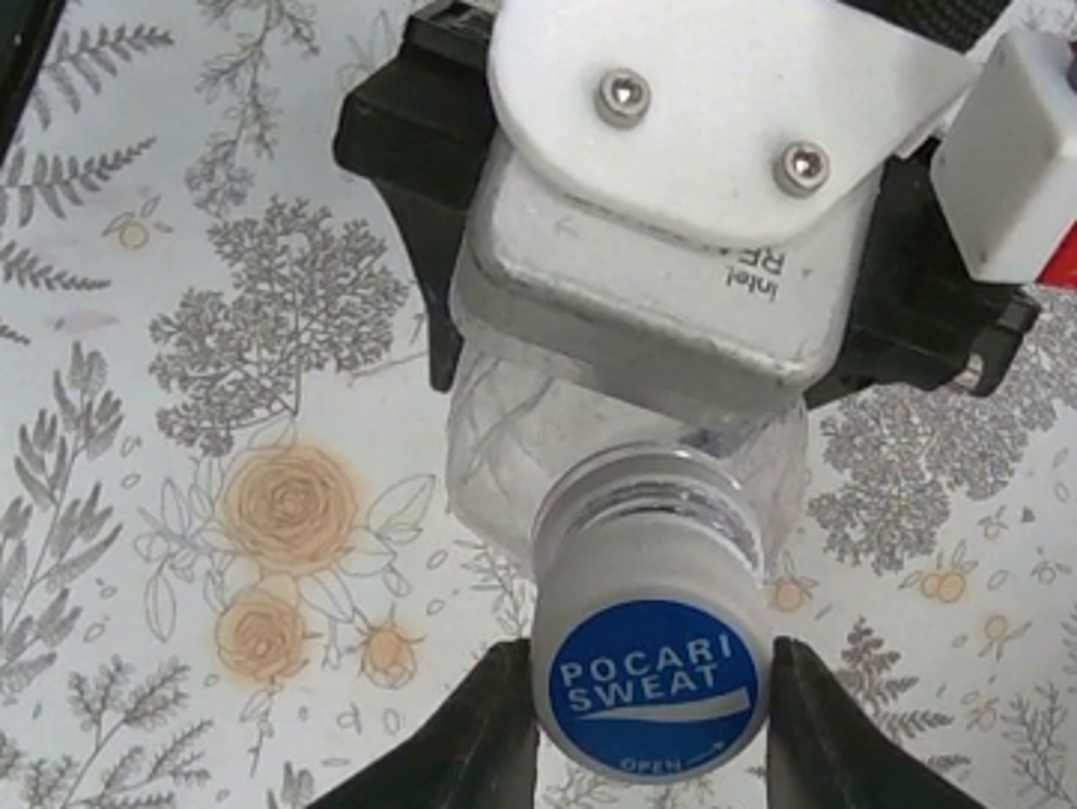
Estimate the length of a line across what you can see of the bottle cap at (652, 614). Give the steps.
Actual span ≈ 2.6 cm
Edge pixels: (535, 614), (765, 614)
Apparent span = 765 - 535 = 230 px
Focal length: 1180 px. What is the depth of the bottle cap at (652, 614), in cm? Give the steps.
Distance from the camera = focal length × actual span / apparent span = 1180 × 2.6 / 230 = 13.3 cm
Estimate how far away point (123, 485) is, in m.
0.348
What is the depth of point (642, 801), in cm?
40.1
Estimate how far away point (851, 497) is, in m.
0.399
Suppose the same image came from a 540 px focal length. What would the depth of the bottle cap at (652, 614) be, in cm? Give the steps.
Distance from the camera = focal length × actual span / apparent span = 540 × 2.6 / 230 = 6.1 cm
